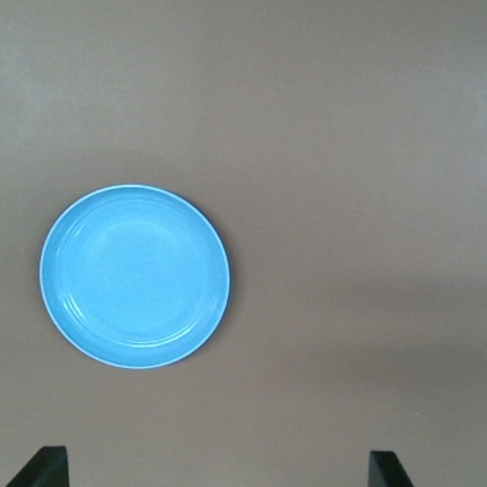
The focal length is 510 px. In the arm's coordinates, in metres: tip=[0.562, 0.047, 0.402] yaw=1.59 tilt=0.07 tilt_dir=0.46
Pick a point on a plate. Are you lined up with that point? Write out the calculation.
Plate: pixel (135, 268)
Where the gripper would land: (231, 262)
Offset right in the picture ~ -0.104 m
Offset up in the picture ~ -0.004 m
Picture right, in the arm's axes = (cos(yaw), sin(yaw)) = (cos(1.59), sin(1.59)) = (-0.019, 1.000)
Picture up, in the arm's axes = (-sin(yaw), cos(yaw)) = (-1.000, -0.019)
Move = offset right * picture right + offset up * picture up = -0.104 * (-0.019, 1.000) + (-0.004) * (-1.000, -0.019) = (0.006, -0.104) m
New position = tip + move = (0.562, 0.047) + (0.006, -0.104) = (0.568, -0.057) m
Length of the move = sqrt(0.006**2 + (-0.104)**2) = 0.104 m
Lined up (within 0.02 m)? 0.104 >= 0.02, so no
